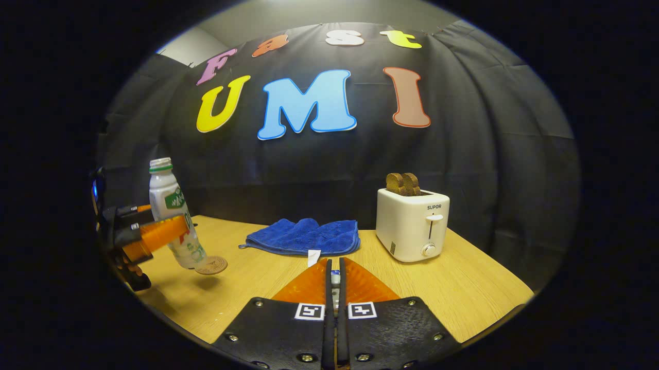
Farther one, the white toaster seen at (412, 223) or the blue cloth seen at (304, 236)? Tell me briefly.
The farther one is the blue cloth.
What's the z-distance of the spot at pixel (308, 199) from the camera? Tell me briefly.
Around 560 mm.
How far off is the spot at pixel (453, 207) from whoever took this picture? Tell me briefly.
Around 506 mm.
Which of these is closer to the viewer: the spot at pixel (397, 304) or the spot at pixel (315, 68)? Tell me briefly.
the spot at pixel (397, 304)
Which is further into the scene, the spot at pixel (251, 269) or the spot at pixel (347, 161)? Tell me briefly.
That would be the spot at pixel (347, 161).
camera to the spot at pixel (246, 154) distance pls
Tell me briefly.
It's about 551 mm away.
Straight-line distance, the spot at pixel (397, 304) to the spot at pixel (308, 199)? Tell me briefly.
I'd say 513 mm.
